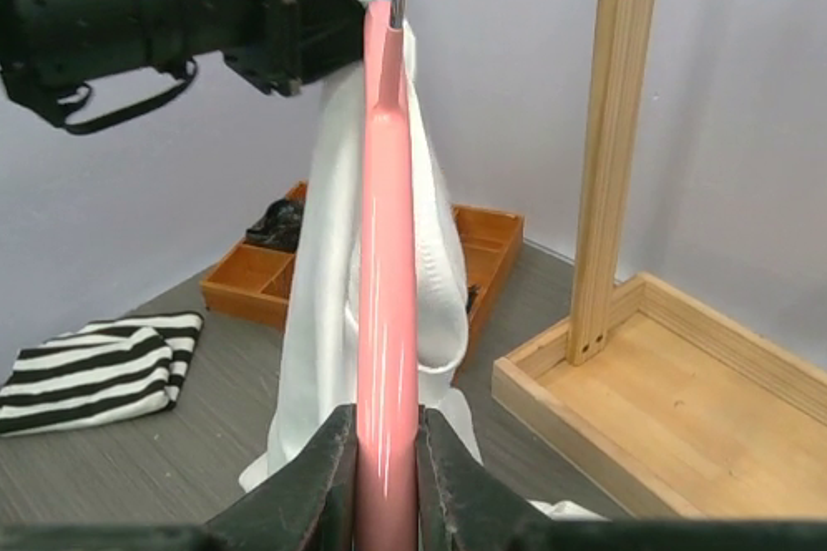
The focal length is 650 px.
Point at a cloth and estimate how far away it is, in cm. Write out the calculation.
Pixel: (115, 370)
Edge pixels: (2, 387), (190, 361)
Size in the image = √((190 - 2)² + (387 - 361)²) = 190 px
Real size ≈ 21.5 cm
Depth = focal length · real size / size in the image = 650 · 21.5 / 190 = 73.6 cm
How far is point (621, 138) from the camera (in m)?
0.541
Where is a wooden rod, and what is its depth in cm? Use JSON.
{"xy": [610, 68], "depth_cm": 48.5}
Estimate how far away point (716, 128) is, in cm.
66.1
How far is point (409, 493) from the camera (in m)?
0.115
